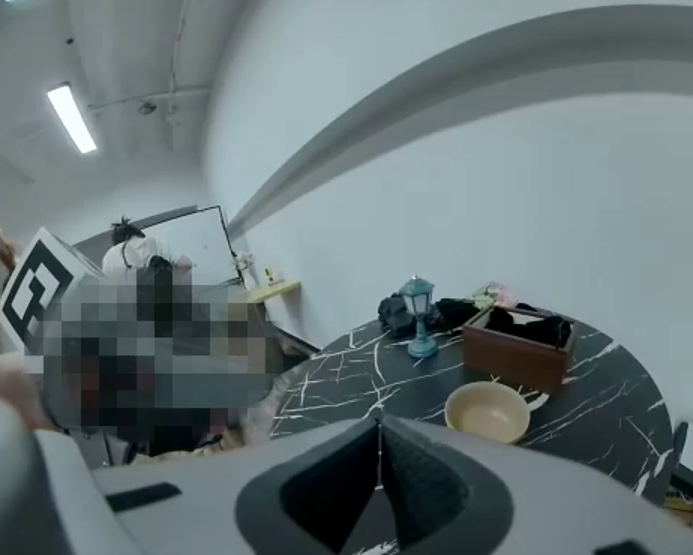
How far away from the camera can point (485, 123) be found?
1.795 ft

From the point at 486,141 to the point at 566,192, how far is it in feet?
0.907

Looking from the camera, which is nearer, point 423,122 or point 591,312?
point 591,312

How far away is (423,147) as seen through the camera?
0.734m

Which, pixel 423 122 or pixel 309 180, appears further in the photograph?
pixel 309 180

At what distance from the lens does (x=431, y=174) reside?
2.439 feet

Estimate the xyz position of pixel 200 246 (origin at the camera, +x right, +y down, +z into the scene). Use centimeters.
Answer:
(-170.7, -38.8, 248.8)

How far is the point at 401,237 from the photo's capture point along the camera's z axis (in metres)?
0.928

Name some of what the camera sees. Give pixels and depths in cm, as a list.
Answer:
- brown box (516,348): 30.7 cm

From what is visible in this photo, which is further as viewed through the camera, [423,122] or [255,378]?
[423,122]

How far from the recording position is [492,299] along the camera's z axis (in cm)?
52.8

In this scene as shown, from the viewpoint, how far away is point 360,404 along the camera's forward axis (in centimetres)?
39.0

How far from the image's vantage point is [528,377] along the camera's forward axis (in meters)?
0.292

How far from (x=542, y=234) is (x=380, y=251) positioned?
672 millimetres

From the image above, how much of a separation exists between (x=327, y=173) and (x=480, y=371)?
1159mm

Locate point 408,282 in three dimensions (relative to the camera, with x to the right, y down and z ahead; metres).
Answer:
(0.137, 0.010, 0.486)

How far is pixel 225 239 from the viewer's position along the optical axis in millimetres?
2638

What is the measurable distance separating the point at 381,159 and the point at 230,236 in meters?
2.741
